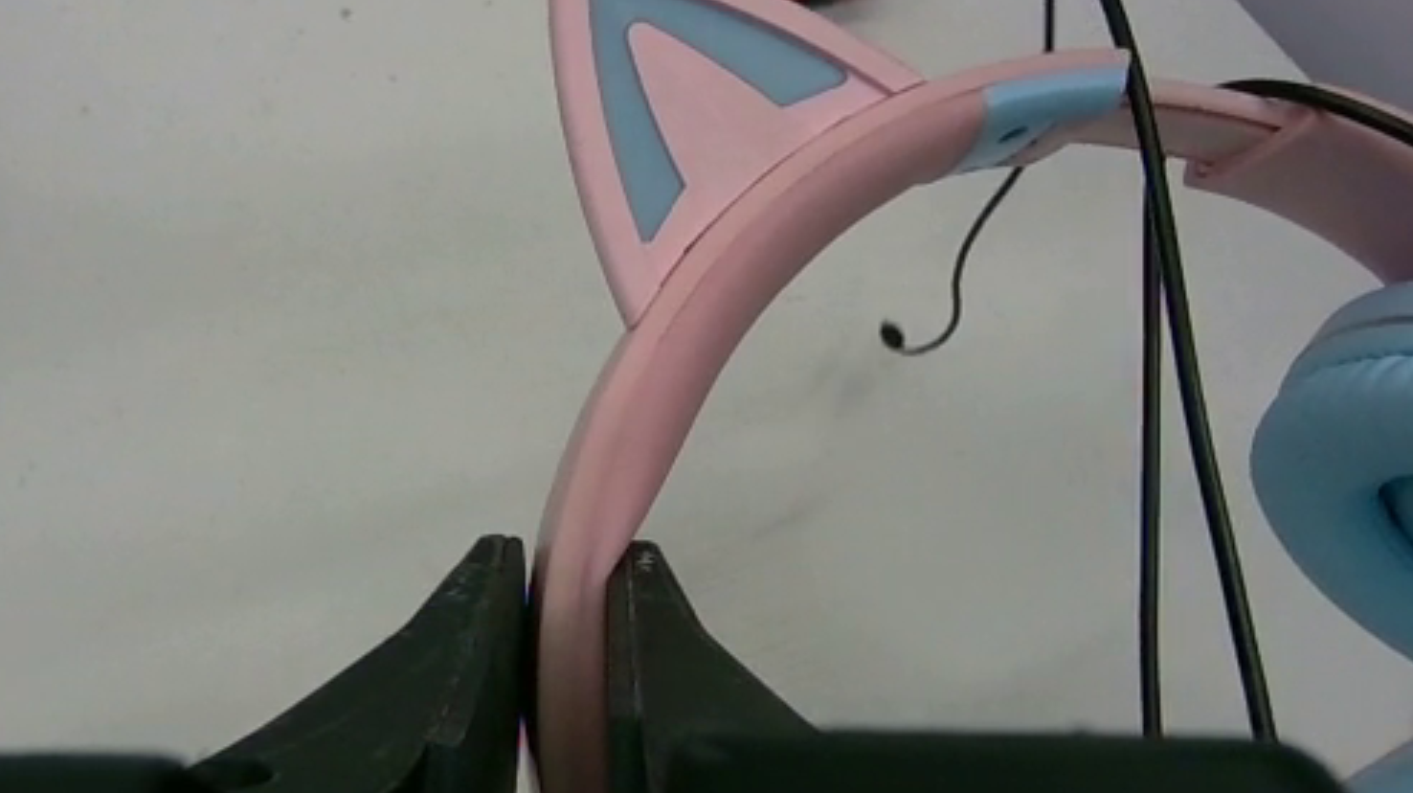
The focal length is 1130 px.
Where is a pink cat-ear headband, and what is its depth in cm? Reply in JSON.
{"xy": [739, 130], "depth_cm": 14.1}
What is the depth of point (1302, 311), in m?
0.55
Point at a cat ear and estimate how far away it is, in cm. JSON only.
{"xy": [696, 79], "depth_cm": 14.2}
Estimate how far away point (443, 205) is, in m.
0.48
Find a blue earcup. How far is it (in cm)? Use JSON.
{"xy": [1391, 432], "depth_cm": 16.1}
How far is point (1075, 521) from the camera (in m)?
0.47
